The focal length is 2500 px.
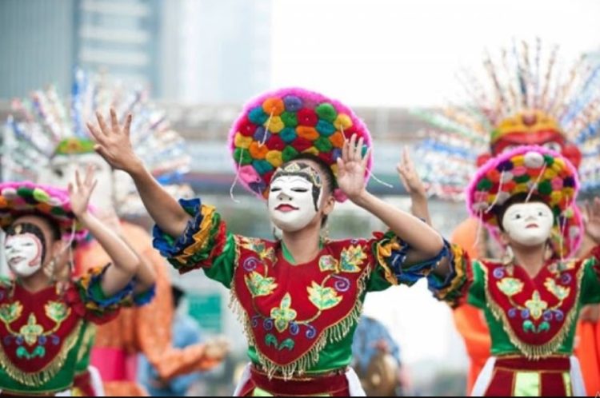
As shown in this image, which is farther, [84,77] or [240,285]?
[84,77]

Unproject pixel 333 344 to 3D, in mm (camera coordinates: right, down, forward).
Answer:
(116, 507, 8750)

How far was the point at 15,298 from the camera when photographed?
10537mm

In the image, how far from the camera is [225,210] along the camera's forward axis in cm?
3147

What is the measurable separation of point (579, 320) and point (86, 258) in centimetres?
303

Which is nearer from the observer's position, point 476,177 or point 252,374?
point 252,374

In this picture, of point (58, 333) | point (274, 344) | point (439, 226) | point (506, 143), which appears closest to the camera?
point (274, 344)

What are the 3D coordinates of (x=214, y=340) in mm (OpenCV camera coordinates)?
(-467, 778, 13720)

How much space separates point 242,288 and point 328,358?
407 mm

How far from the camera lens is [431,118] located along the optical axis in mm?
14157

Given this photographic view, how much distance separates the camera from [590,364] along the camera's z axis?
12.5 m

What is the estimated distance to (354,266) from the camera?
29.2 feet

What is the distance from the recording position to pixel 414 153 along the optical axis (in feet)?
59.6

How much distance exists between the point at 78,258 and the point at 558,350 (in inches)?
162

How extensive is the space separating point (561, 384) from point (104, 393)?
10.1 ft

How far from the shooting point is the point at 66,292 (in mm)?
10691

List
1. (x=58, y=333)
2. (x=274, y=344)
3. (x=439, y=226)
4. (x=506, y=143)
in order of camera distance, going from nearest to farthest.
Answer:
(x=274, y=344) < (x=58, y=333) < (x=506, y=143) < (x=439, y=226)

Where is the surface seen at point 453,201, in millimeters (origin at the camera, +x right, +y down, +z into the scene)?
(920, 17, 15039)

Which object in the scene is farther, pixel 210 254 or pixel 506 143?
pixel 506 143

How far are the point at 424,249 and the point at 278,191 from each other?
1.93 feet

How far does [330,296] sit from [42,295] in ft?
7.13

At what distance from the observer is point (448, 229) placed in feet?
68.4

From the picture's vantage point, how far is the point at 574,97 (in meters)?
13.8
